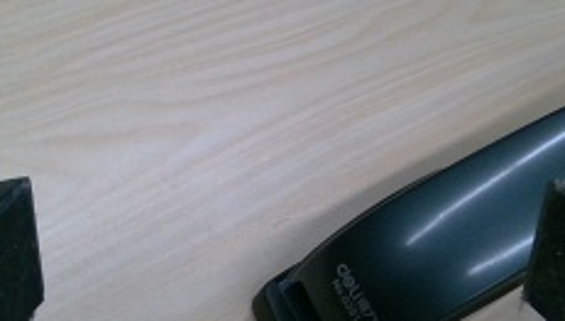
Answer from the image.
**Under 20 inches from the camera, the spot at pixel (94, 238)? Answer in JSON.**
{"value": true}

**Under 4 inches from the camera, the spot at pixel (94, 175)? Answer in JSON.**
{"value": false}

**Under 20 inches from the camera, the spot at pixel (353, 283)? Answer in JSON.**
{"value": true}

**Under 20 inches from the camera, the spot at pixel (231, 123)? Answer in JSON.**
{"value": true}

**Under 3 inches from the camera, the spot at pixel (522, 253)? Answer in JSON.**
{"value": false}

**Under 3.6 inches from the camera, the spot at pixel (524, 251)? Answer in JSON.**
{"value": false}

